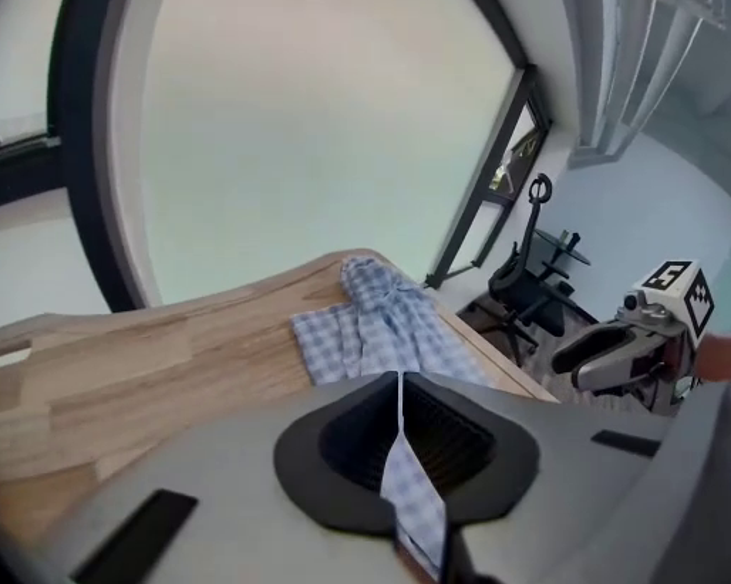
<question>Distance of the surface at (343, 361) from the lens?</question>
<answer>Close to 25.6 cm.</answer>
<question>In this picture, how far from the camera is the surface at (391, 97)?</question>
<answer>56.3 cm or so.</answer>
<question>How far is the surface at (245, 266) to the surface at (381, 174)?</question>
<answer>They're about 61.7 cm apart.</answer>
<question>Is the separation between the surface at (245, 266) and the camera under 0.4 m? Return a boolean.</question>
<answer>False</answer>
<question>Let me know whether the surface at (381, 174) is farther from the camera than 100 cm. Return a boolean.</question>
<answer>False</answer>
